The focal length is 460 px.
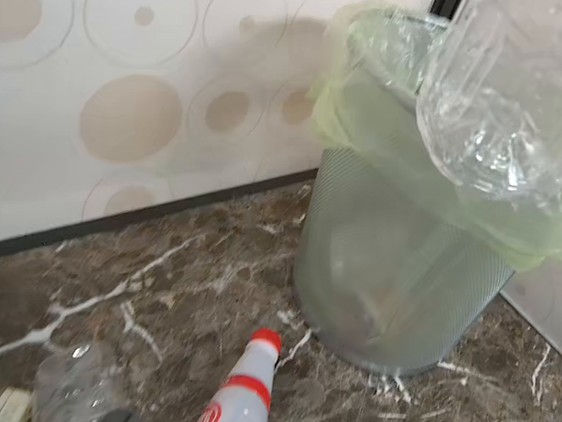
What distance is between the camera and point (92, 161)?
1.784 ft

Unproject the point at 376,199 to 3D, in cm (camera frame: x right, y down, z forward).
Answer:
(8.3, -0.9, 38.1)

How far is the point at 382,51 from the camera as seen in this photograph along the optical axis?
455 millimetres

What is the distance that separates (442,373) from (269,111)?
1.235 ft

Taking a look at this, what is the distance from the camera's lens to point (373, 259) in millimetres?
419

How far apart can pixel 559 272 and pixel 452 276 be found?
340 millimetres

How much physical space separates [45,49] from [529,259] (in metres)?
0.445

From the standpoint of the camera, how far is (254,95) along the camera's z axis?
59.9 cm

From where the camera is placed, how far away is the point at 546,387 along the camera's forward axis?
0.519 m

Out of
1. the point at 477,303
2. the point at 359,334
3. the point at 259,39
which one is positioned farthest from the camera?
the point at 259,39

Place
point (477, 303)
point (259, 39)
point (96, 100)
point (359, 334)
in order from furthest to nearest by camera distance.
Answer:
point (259, 39) > point (96, 100) > point (359, 334) > point (477, 303)

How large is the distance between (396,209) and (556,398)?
34.3cm

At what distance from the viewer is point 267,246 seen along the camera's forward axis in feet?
1.915

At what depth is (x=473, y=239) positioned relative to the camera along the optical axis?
346 millimetres

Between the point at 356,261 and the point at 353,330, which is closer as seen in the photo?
the point at 356,261

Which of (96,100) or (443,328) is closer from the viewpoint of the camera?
(443,328)

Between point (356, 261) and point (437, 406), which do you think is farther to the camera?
point (437, 406)

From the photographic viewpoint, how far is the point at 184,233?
0.568 meters

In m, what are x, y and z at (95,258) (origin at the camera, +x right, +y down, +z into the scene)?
(-0.179, 0.042, 0.517)

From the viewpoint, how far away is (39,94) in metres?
0.468

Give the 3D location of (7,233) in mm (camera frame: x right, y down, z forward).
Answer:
(-266, 17, 533)

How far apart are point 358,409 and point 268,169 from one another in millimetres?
352

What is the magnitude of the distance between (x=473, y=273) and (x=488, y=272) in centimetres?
1.3
